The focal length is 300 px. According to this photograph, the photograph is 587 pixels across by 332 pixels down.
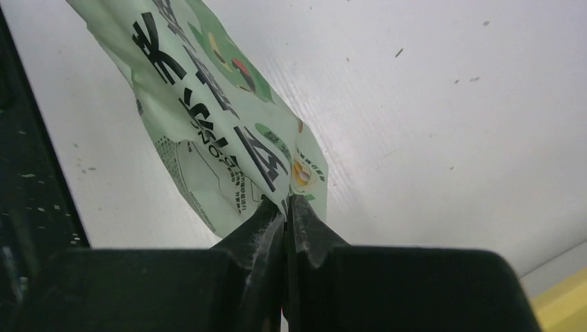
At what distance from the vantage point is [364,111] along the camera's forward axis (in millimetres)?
286

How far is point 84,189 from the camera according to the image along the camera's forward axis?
0.28 meters

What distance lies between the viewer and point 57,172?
0.28 meters

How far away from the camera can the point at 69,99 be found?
29.4 centimetres

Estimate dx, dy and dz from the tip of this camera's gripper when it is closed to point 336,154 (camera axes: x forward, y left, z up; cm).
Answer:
(13.2, -4.5, 2.8)

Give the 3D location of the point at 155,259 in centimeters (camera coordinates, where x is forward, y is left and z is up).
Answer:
(3.3, 1.5, -1.1)

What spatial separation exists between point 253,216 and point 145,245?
210 millimetres

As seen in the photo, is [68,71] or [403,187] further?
[68,71]

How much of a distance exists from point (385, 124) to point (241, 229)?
223 mm

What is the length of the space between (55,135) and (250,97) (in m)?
0.25

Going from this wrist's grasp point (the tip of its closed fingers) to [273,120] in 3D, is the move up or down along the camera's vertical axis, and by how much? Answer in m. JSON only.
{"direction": "up", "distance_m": 0.042}

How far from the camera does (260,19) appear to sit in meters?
0.30

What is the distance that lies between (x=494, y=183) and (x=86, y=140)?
0.39 metres

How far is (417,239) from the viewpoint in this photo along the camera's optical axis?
0.27 m

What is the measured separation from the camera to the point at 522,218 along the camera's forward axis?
0.888 feet

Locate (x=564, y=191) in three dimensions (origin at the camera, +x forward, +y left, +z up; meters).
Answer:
(0.273, -0.252, -0.025)

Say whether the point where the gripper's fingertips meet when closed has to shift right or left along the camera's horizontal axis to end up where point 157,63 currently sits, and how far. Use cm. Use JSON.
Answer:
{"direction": "left", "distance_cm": 4.2}

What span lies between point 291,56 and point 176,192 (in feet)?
0.56

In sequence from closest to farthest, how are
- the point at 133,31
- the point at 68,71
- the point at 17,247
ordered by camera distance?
the point at 133,31
the point at 17,247
the point at 68,71

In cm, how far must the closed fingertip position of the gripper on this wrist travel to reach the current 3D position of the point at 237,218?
3.5

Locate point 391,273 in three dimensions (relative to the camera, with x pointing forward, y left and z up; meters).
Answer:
(0.032, -0.011, -0.012)

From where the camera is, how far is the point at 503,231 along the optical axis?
0.884ft

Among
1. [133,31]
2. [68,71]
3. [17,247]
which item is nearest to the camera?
[133,31]

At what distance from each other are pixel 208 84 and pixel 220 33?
0.09m

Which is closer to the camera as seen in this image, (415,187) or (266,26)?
(415,187)

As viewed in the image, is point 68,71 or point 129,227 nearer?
point 129,227

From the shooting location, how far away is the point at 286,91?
29.0 cm
